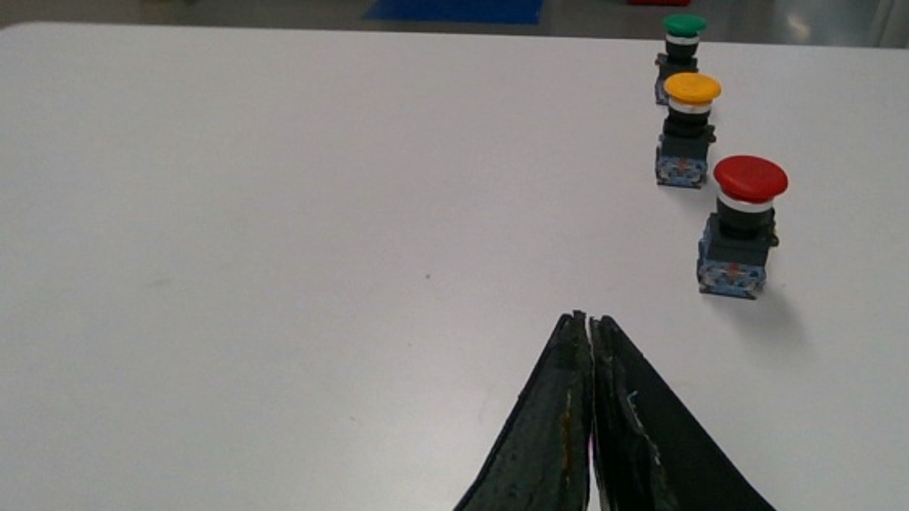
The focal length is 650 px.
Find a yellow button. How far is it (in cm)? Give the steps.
Location: (689, 88)
Edges: (665, 89), (720, 89)
Size in the image = 720 - 665 = 55 px
Physical size: about 3.7 cm
Distance = focal length * physical size / size in the image = 650 * 3.7 / 55 = 43.7 cm
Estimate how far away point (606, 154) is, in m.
0.51
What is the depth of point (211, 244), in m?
0.42
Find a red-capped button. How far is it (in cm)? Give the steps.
Location: (747, 177)
Edges: (715, 179), (786, 179)
Size in the image = 786 - 715 = 71 px
Physical size: about 3.7 cm
Distance = focal length * physical size / size in the image = 650 * 3.7 / 71 = 33.9 cm
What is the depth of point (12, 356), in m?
0.34
